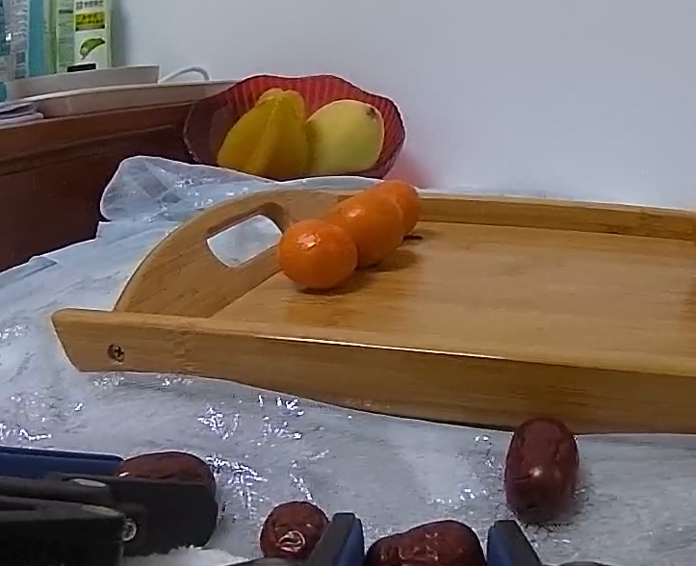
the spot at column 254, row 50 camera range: 86.4 cm.
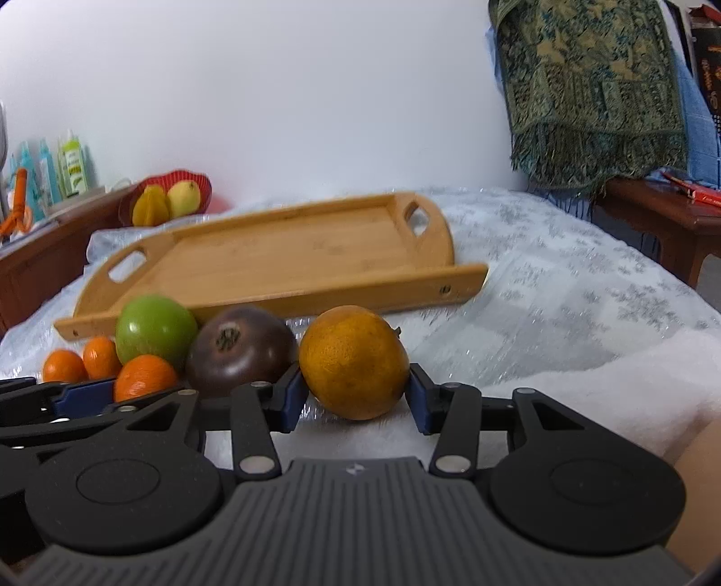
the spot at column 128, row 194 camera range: 61.3 cm.
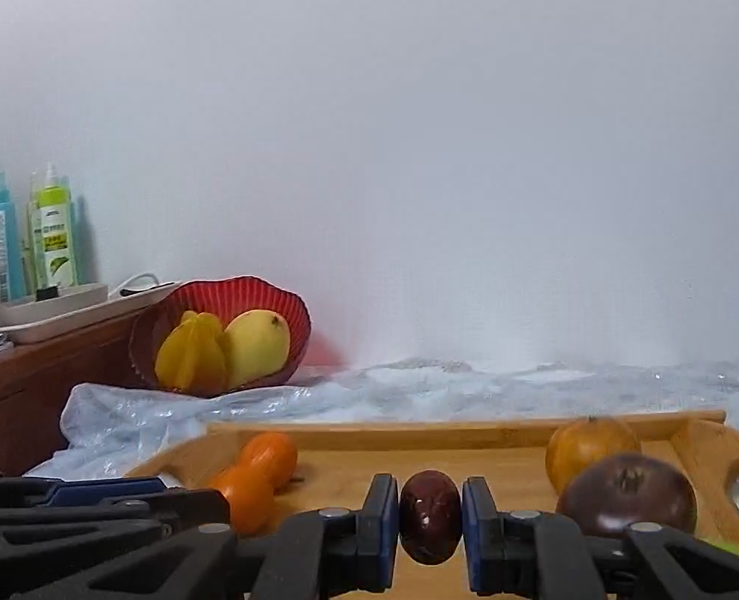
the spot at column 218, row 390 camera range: 56.5 cm.
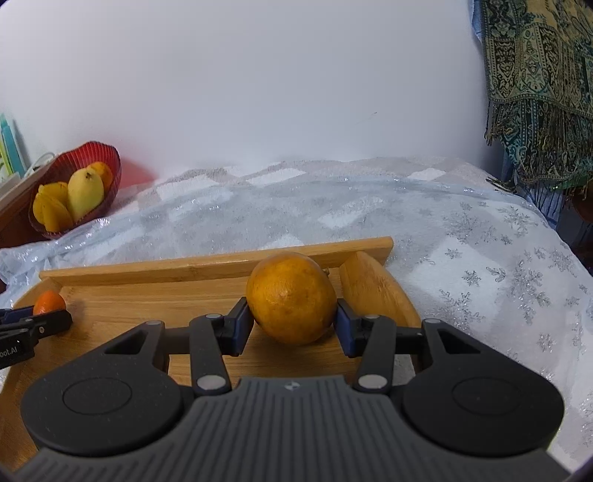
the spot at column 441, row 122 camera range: 44.2 cm.
